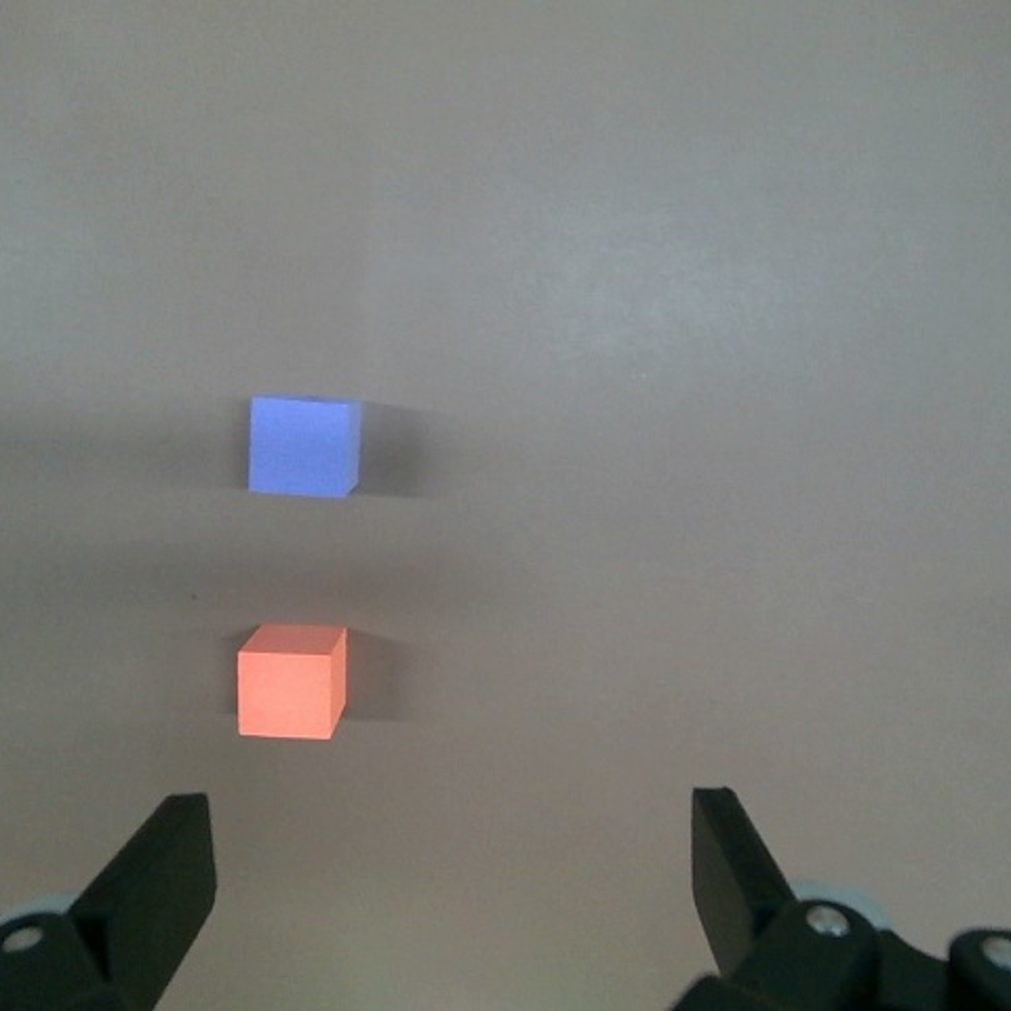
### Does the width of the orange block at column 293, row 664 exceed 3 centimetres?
yes

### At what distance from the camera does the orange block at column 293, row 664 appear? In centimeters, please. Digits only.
53.9

